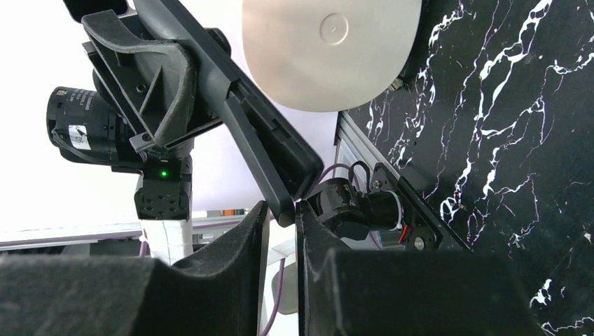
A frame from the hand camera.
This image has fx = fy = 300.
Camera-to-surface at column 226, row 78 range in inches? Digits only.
5

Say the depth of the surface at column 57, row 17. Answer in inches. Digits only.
21

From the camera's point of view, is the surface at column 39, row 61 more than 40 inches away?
no

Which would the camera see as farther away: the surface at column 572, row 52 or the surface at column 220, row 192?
surface at column 220, row 192

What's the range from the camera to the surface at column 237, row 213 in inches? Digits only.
33

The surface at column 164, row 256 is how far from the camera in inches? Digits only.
17

